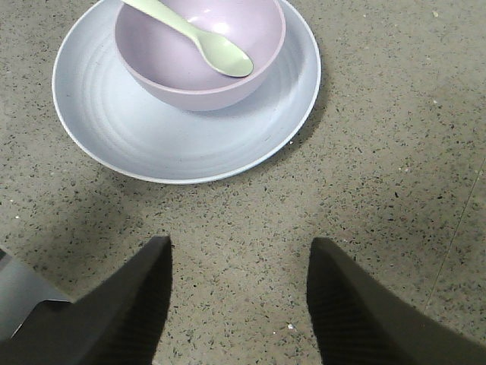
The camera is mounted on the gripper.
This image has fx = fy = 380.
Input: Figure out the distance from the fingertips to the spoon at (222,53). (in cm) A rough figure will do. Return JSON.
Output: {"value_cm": 26}
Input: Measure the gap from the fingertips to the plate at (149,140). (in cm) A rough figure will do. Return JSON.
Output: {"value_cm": 20}
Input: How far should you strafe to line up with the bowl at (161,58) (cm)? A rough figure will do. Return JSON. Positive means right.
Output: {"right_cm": -7}
